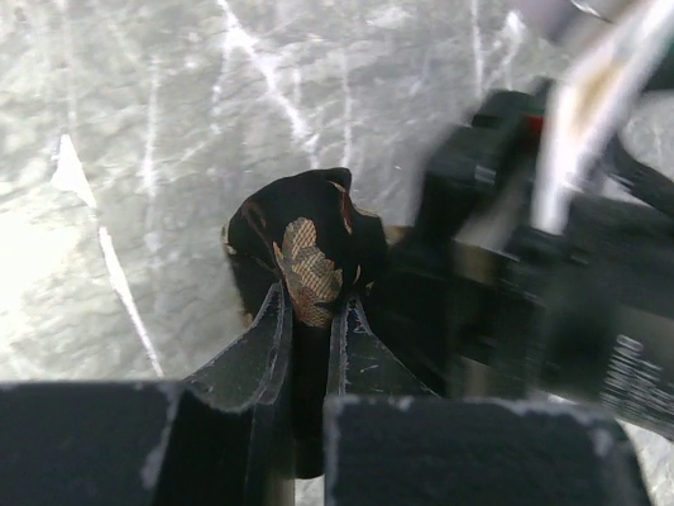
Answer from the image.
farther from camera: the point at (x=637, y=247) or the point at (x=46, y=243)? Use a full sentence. As for the point at (x=637, y=247) and the point at (x=46, y=243), the farther away is the point at (x=46, y=243).
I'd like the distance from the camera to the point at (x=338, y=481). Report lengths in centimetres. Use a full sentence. The distance from the camera to the point at (x=338, y=481) is 3.1 centimetres.
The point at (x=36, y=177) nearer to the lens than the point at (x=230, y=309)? yes
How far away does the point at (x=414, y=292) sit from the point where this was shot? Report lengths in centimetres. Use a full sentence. From the viewpoint of this photo, the point at (x=414, y=292) is 15.8 centimetres away.
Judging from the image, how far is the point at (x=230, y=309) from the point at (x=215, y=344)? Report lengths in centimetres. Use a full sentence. Measured in 3D, the distance from the point at (x=230, y=309) to the point at (x=215, y=344) is 1.6 centimetres.
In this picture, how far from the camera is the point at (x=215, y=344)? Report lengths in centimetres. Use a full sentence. Seen from the camera, the point at (x=215, y=344) lies at a depth of 20.8 centimetres.
